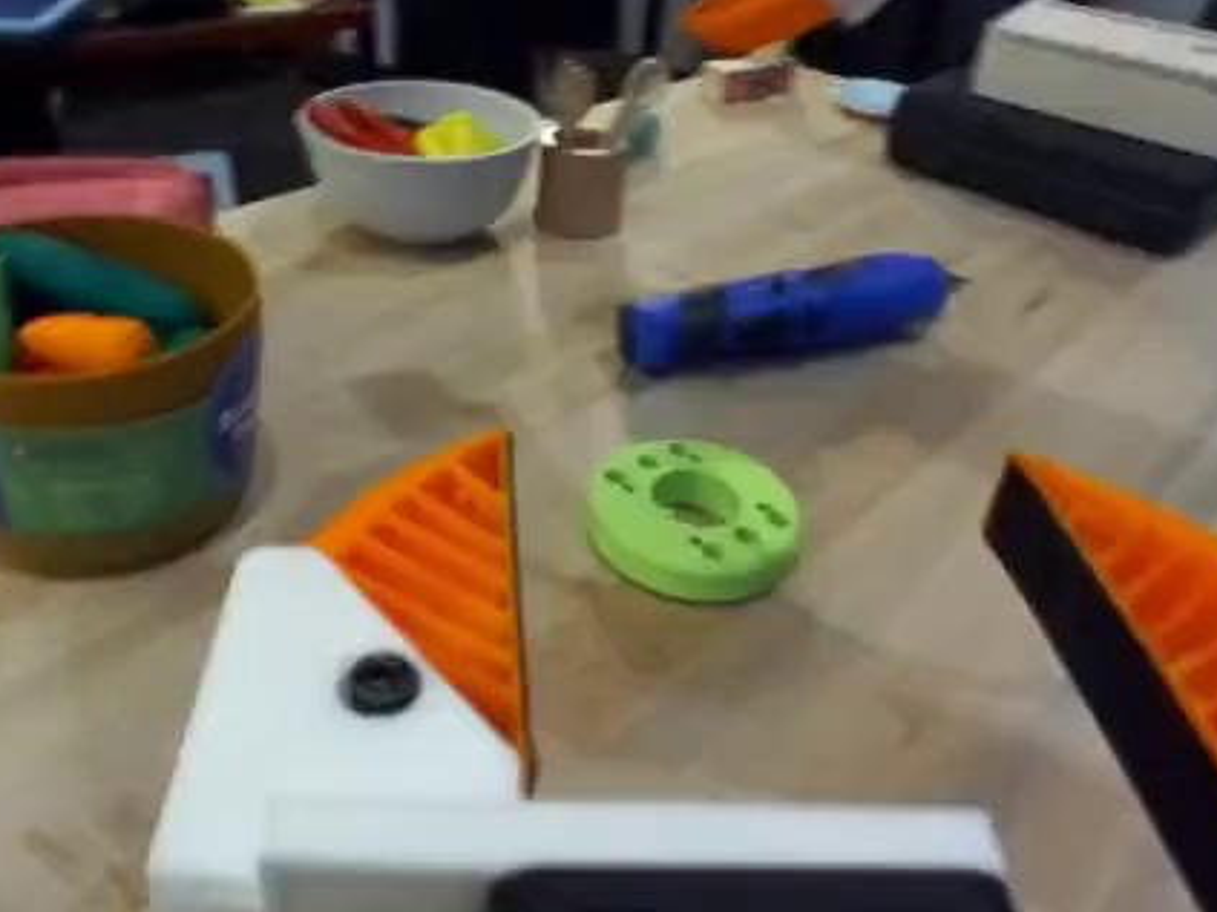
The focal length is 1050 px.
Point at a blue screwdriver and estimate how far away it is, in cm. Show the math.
Position in the image: (853, 303)
Endpoints: (781, 271), (797, 356)
Size in the image = √((797 − 781)² + (356 − 271)²) = 86 px
True size ≈ 4.7 cm
Distance from the camera = focal length × true size / size in the image = 1050 × 4.7 / 86 = 57.4 cm
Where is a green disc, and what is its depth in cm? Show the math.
Position in the image: (694, 510)
Endpoints: (591, 522), (798, 522)
Size in the image = 798 − 591 = 207 px
True size ≈ 8.6 cm
Distance from the camera = focal length × true size / size in the image = 1050 × 8.6 / 207 = 43.6 cm
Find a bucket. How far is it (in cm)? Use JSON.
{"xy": [87, 461], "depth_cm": 37.0}
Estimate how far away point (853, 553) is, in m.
0.449
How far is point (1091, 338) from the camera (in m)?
0.623
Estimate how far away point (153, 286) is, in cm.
44.6
